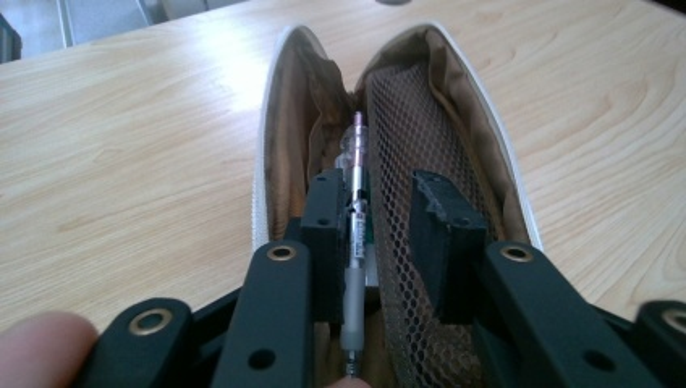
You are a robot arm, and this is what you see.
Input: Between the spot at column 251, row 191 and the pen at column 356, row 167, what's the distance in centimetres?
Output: 9.5 cm
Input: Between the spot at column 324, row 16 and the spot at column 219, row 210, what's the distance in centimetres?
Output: 27.5 cm
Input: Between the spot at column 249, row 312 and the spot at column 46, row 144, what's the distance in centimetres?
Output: 32.4 cm
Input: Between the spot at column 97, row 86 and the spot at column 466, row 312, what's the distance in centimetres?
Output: 38.1 cm
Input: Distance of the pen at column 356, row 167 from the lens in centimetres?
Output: 19.4 cm
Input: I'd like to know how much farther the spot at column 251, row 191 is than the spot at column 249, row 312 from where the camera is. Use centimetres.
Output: 19.4 cm
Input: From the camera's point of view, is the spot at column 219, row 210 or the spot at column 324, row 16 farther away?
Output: the spot at column 324, row 16
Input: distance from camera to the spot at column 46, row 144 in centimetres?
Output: 28.3 cm
